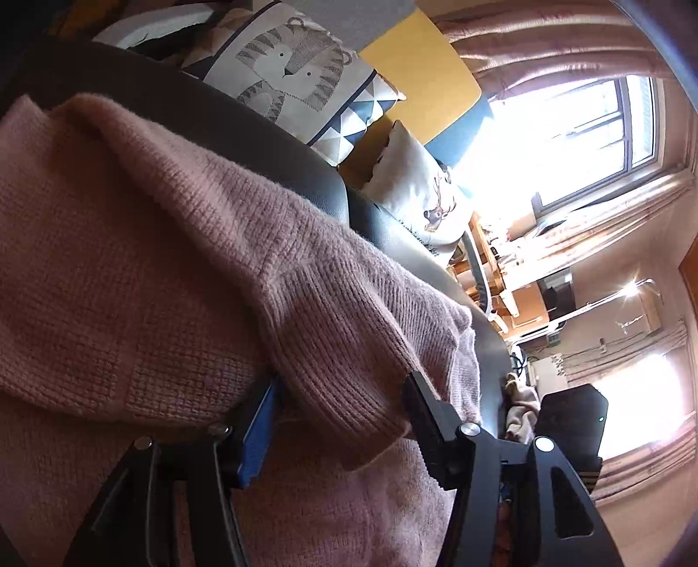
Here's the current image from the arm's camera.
deeper of the spot at pixel (149, 188) and the spot at pixel (477, 410)	spot at pixel (477, 410)
the spot at pixel (370, 442) → the spot at pixel (477, 410) length (inches)	11.0
further back: the spot at pixel (374, 138) or the spot at pixel (249, 368)	spot at pixel (374, 138)
3D dist the spot at pixel (374, 138) to the spot at pixel (249, 368) (inches)	30.7
Distance (the spot at pixel (149, 188), the spot at pixel (128, 228)) (inches)	0.7
depth at the spot at pixel (563, 250) (inches)	53.3
the spot at pixel (128, 228) vs the spot at pixel (370, 442) closest	spot at pixel (128, 228)
